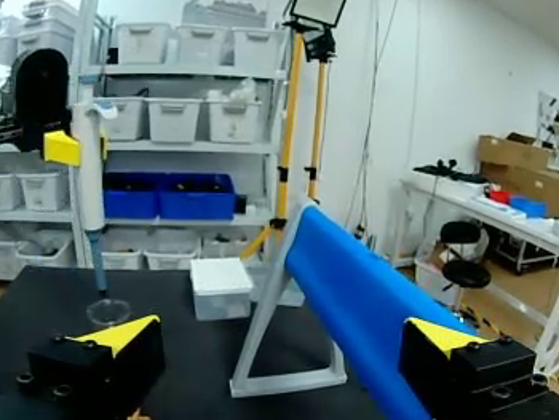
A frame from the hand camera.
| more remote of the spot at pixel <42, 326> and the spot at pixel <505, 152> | the spot at pixel <505, 152> |
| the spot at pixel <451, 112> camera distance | 2.74 m |
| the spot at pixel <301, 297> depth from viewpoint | 0.63 m |
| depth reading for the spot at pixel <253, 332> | 0.39 m |
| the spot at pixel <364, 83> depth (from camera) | 2.46 m |
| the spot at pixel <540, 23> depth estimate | 2.47 m |
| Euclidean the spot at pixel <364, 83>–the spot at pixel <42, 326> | 2.57 m |
